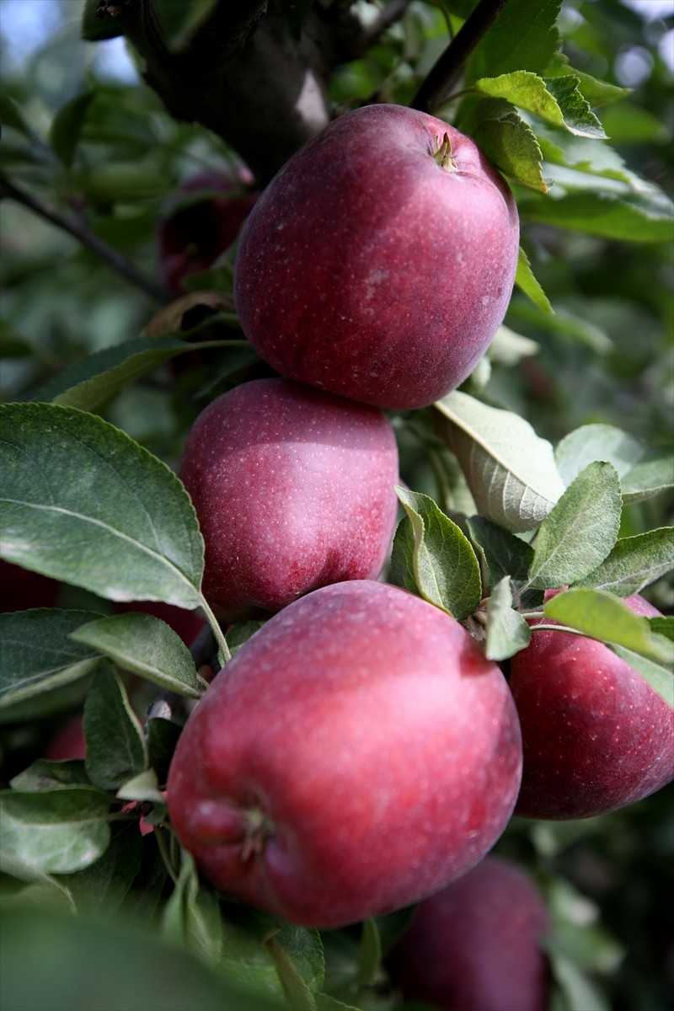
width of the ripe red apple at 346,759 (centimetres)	7
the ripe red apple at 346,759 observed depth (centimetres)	26
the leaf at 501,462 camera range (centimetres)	35
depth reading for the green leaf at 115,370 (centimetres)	35
